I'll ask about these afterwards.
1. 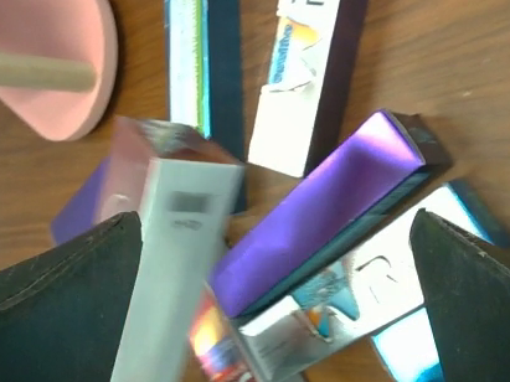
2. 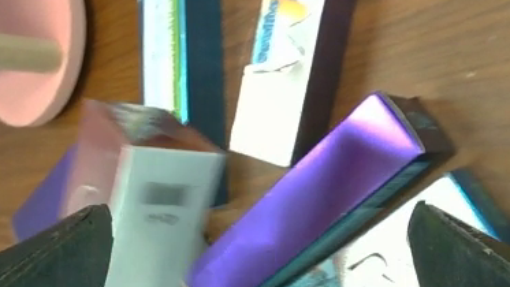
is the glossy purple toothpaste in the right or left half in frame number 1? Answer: Right
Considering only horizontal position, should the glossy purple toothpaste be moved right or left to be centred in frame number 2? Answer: Left
